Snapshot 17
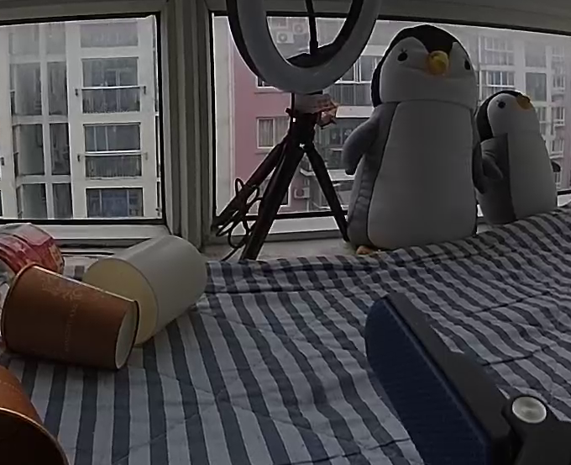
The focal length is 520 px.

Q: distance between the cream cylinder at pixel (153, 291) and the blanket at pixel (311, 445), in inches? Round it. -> 7
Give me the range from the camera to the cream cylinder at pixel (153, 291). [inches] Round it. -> 15
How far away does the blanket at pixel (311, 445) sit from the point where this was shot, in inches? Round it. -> 11
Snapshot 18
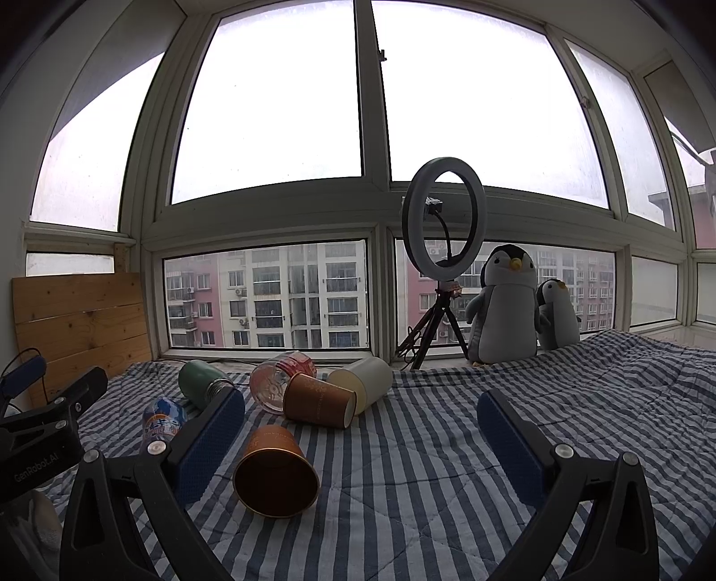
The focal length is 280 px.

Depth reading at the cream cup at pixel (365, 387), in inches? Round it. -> 15
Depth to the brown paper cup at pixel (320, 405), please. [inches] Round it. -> 13
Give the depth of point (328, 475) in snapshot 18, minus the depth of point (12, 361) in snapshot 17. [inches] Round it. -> -3
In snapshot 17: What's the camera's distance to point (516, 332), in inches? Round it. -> 16
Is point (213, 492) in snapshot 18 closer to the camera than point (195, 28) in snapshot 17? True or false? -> True.
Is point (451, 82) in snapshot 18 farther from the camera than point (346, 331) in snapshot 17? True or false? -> True.
